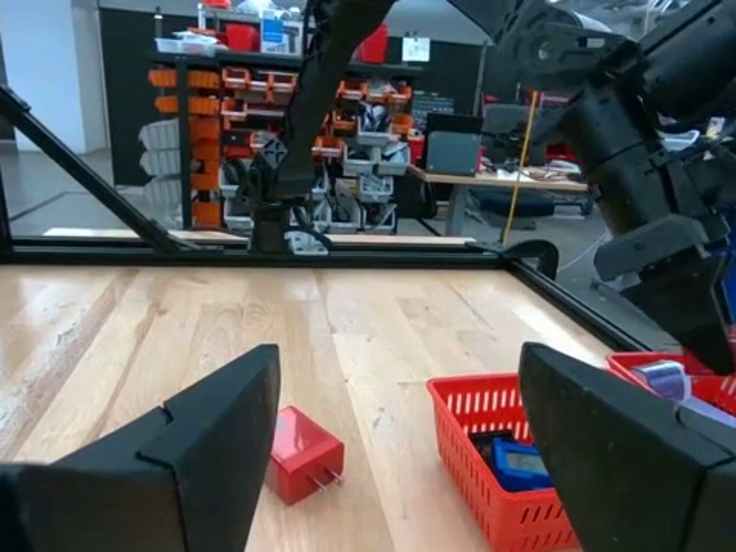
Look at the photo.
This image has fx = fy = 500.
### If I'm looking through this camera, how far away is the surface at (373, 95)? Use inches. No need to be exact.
87 inches

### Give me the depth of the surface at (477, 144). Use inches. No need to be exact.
89 inches

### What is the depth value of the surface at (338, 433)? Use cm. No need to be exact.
38 centimetres

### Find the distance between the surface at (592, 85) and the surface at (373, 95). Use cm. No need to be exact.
198 centimetres

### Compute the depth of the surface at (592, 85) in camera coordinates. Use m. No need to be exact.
0.35 metres

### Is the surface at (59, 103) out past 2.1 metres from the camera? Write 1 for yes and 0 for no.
1

